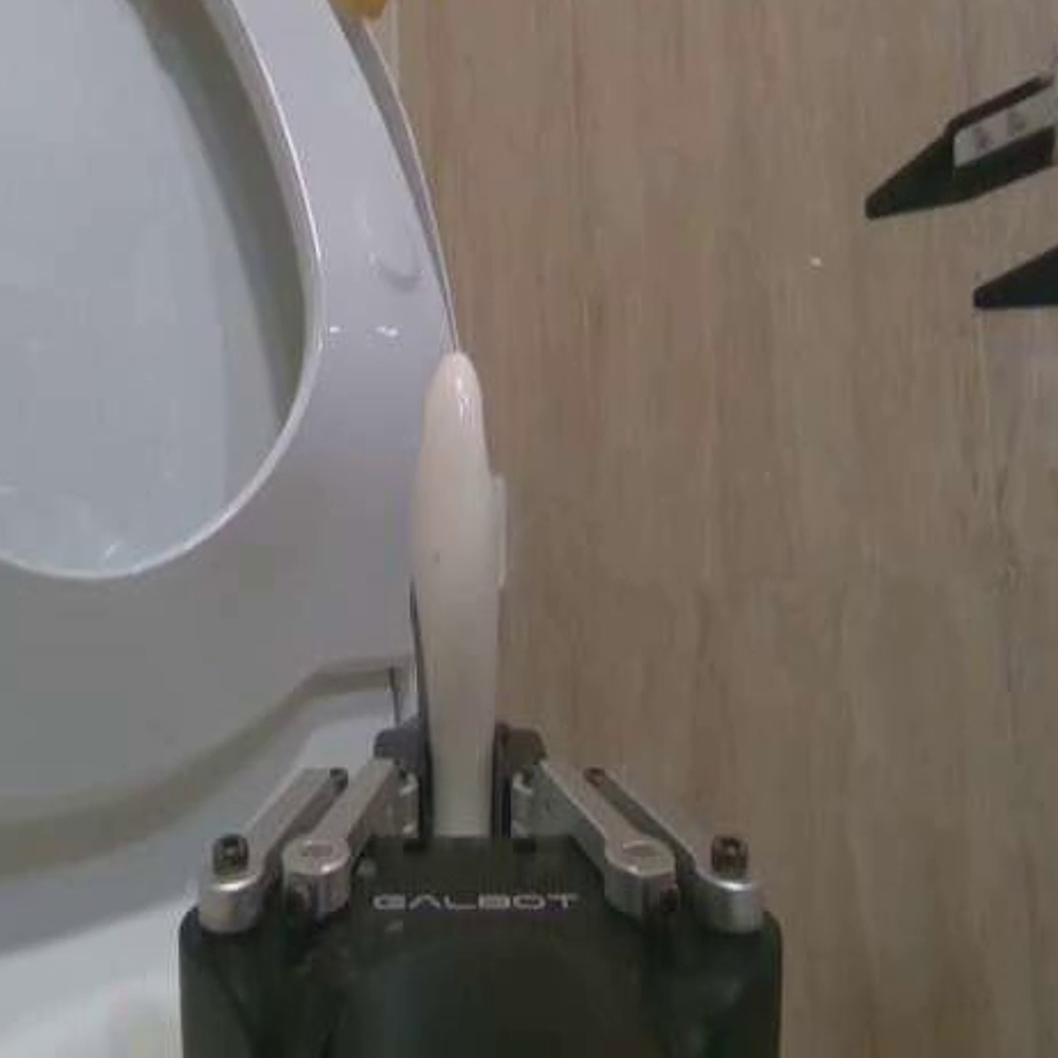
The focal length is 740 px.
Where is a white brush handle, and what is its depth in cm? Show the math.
Pixel: (454, 509)
Endpoints: (415, 595), (498, 595)
Span in pixels = 498 - 415 = 83 px
Actual span ≈ 1.9 cm
Depth = focal length × actual span / span in pixels = 740 × 1.9 / 83 = 16.9 cm
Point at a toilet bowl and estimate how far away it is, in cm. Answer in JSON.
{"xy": [72, 314], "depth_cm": 34.3}
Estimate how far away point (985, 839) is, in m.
0.457
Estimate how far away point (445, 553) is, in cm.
16.8
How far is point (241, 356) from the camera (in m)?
0.373
